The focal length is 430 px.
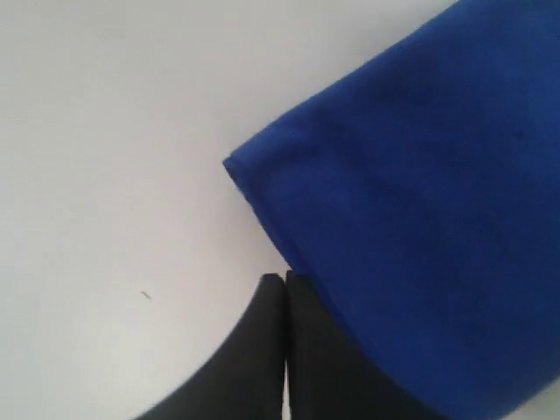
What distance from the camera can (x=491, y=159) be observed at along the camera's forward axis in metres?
0.211

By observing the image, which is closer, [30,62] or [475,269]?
[475,269]

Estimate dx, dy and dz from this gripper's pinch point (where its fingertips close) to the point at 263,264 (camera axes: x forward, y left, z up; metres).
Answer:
(0.107, 0.009, -0.007)

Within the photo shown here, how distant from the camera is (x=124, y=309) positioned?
0.226m

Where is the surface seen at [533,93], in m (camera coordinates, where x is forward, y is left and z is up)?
(0.212, -0.124, 0.047)

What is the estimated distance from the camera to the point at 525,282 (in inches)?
8.00

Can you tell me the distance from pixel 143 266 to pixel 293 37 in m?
0.152

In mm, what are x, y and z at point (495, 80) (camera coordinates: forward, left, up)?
(213, -106, 54)

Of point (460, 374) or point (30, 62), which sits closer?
point (460, 374)

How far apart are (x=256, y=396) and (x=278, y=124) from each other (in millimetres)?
163

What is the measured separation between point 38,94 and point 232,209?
131mm

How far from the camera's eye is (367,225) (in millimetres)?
213

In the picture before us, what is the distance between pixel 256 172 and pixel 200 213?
0.141ft

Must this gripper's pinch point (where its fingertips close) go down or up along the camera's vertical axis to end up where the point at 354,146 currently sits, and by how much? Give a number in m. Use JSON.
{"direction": "up", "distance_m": 0.054}

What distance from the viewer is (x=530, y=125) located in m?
0.211

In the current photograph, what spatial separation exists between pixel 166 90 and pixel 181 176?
0.167ft

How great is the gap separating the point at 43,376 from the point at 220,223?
118 millimetres

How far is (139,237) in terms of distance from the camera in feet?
0.763

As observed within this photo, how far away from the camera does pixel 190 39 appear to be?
0.250 m

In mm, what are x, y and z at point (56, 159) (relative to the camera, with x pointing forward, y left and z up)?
(243, 124, 17)

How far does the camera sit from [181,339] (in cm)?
22.2

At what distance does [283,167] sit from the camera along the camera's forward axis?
0.703 feet

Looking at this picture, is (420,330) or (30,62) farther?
(30,62)

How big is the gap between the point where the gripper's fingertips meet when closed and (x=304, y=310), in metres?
0.027

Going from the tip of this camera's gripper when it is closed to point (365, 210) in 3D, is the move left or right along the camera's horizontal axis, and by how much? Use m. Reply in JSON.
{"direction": "right", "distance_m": 0.042}
